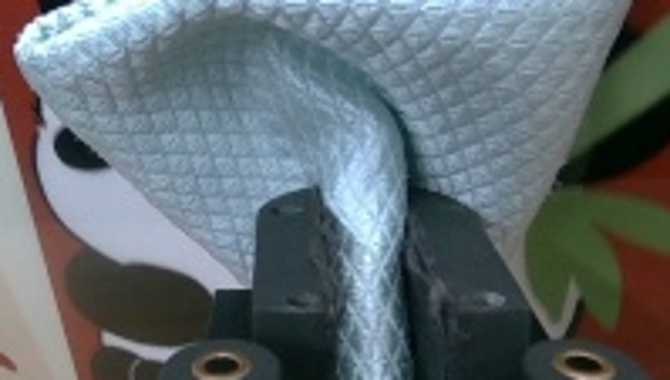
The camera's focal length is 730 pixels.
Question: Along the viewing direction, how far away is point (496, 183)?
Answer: Somewhere near 3.7 inches.

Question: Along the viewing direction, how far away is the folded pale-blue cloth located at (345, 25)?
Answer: Somewhere near 3.3 inches.

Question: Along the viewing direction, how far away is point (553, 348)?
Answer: Somewhere near 2.9 inches.

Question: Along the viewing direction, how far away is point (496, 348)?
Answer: Somewhere near 3.0 inches.

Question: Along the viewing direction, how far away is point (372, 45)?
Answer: Somewhere near 3.3 inches.

